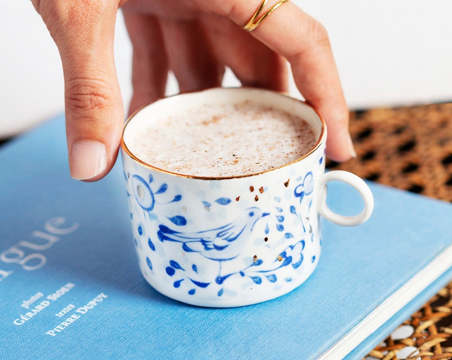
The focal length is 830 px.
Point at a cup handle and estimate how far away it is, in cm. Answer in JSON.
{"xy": [355, 185], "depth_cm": 32.4}
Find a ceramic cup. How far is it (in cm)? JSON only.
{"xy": [231, 214], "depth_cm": 30.9}
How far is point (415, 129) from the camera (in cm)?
48.5
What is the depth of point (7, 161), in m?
0.47
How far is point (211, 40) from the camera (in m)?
0.45
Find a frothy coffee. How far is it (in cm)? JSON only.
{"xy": [223, 140], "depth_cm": 35.0}
